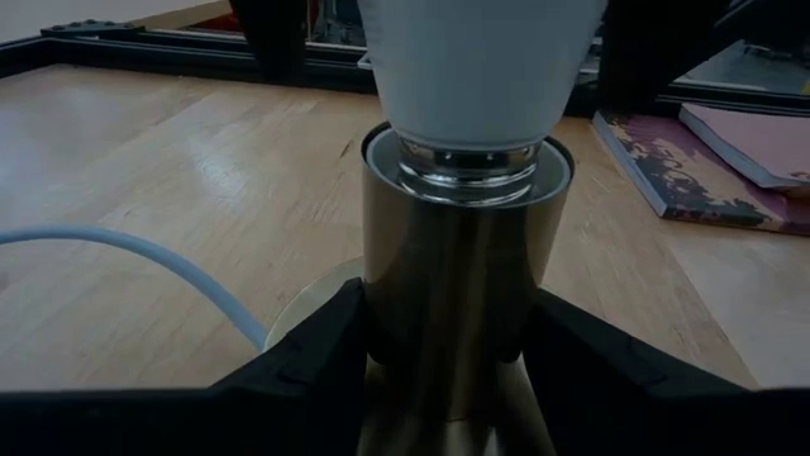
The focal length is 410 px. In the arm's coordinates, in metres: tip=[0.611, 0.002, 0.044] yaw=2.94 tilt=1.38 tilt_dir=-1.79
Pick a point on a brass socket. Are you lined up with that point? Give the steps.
Brass socket: pixel (463, 284)
Spot straight below the gripper: (433, 379)
Offset right in the picture ≈ -0.002 m
Offset up in the picture ≈ -0.026 m (measured parallel to the ground, though from here the point appears above the landing spot)
Picture right, in the arm's axes = (cos(yaw), sin(yaw)) = (cos(2.94), sin(2.94)) = (-0.980, 0.200)
Picture up, in the arm's axes = (-sin(yaw), cos(yaw)) = (-0.200, -0.980)
Move = offset right · picture right + offset up · picture up = -0.002 · (-0.980, 0.200) + (-0.026) · (-0.200, -0.980) = (0.007, 0.025) m
Goal = tip + move = (0.611, 0.002) + (0.007, 0.025) = (0.618, 0.027) m
Length of the move = √(0.007² + 0.025²) = 0.026 m
Lined up (within 0.02 m)? 0.026 ≥ 0.02, so no
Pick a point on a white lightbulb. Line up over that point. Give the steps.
White lightbulb: pixel (481, 57)
Spot straight below the gripper: (433, 379)
Offset right in the picture ≈ -0.006 m (measured parallel to the ground, though from here the point appears right of the landing spot)
Offset up in the picture ≈ -0.028 m (measured parallel to the ground, though from here the point appears above the landing spot)
Picture right, in the arm's axes = (cos(yaw), sin(yaw)) = (cos(2.94), sin(2.94)) = (-0.980, 0.200)
Picture up, in the arm's axes = (-sin(yaw), cos(yaw)) = (-0.200, -0.980)
Move = offset right · picture right + offset up · picture up = -0.006 · (-0.980, 0.200) + (-0.028) · (-0.200, -0.980) = (0.011, 0.026) m
Goal = tip + move = (0.611, 0.002) + (0.011, 0.026) = (0.622, 0.028) m
Length of the move = √(0.011² + 0.026²) = 0.028 m
Lined up to begin with (within 0.02 m)? 0.028 ≥ 0.02, so no
